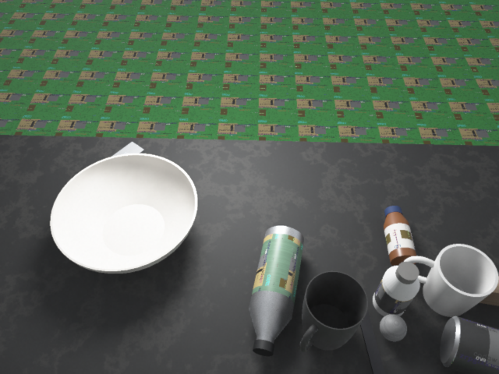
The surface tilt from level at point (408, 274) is 1 degree.
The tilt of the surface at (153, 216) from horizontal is 0 degrees.
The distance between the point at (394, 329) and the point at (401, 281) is 7.7 centimeters.
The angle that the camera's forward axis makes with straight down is 39 degrees.
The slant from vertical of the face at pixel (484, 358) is 51 degrees.
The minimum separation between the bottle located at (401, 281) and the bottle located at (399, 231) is 3.9 centimeters.
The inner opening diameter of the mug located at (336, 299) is 8.4 centimeters.
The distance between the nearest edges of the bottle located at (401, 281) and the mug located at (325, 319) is 4.5 centimeters.
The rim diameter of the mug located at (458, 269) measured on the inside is 8.0 centimeters.
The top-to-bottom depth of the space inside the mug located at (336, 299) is 10.0 centimeters.
